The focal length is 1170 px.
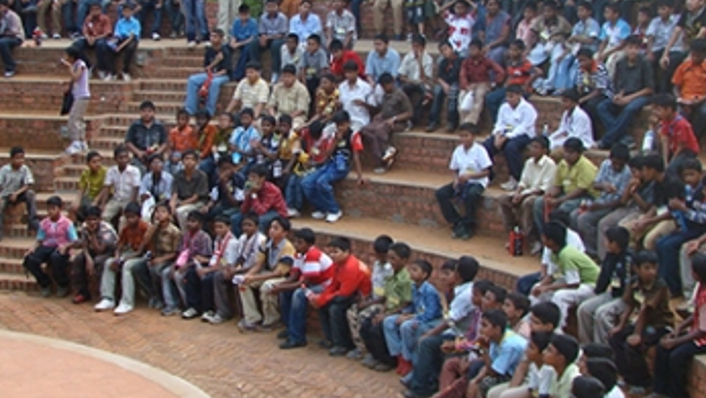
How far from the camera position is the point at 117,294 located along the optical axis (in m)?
14.0

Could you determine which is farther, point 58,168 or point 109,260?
point 58,168

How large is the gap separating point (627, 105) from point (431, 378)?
15.9 feet

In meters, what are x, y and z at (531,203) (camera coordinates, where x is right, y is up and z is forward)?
(1.89, -0.04, 12.51)

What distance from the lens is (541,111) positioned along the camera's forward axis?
14.9 m

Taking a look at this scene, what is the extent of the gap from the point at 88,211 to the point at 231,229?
178 centimetres

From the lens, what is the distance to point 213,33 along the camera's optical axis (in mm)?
17599

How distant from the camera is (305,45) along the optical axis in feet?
56.3

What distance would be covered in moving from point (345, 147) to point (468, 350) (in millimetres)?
5274

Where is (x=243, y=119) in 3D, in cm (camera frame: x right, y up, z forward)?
(-143, 104, 1525)

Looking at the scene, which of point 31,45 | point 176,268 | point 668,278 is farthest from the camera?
point 31,45

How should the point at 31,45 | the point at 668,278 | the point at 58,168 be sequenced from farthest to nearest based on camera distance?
the point at 31,45 > the point at 58,168 > the point at 668,278

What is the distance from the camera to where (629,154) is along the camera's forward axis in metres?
12.2

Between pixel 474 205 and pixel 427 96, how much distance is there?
2.57 meters

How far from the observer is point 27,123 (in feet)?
58.3

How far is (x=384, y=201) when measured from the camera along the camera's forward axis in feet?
47.8

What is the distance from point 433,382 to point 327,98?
6108 mm

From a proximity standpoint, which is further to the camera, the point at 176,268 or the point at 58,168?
the point at 58,168

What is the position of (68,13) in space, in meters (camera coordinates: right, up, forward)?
(-5.18, 3.38, 20.97)

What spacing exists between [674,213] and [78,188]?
29.4 feet

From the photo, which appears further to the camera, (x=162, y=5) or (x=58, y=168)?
(x=162, y=5)

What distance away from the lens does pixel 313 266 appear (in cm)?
1227

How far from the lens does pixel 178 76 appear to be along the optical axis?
61.9 ft
